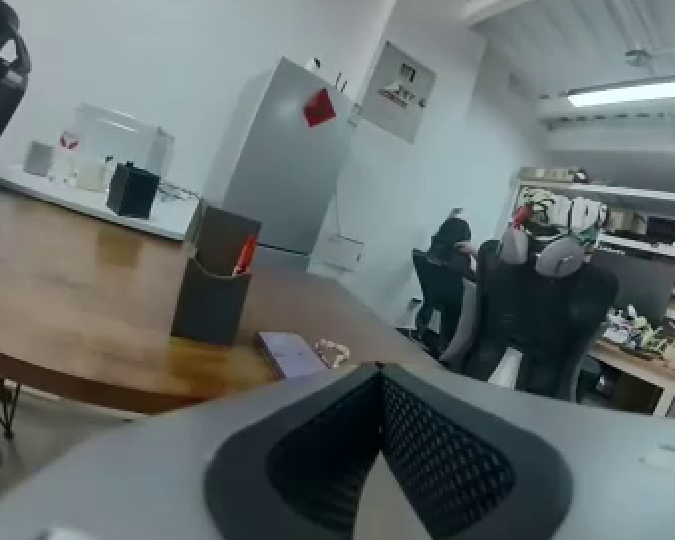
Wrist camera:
Which is the more faraway one, the surface at (239, 354) or the surface at (598, 34)?
A. the surface at (239, 354)
B. the surface at (598, 34)
B. the surface at (598, 34)
How far away from the viewer does the surface at (302, 82) sit?
A. 9.29 m
B. 2.40 m
C. 1.22 m
D. 4.72 m
C. 1.22 m
How far are the surface at (598, 34) and the surface at (374, 145) from each other?
A. 2.14 m
B. 4.11 m
C. 7.90 m
A. 2.14 m
What's the range from the camera to the surface at (137, 378)?
A. 0.59 m
B. 0.40 m
C. 0.18 m
D. 0.27 m
D. 0.27 m
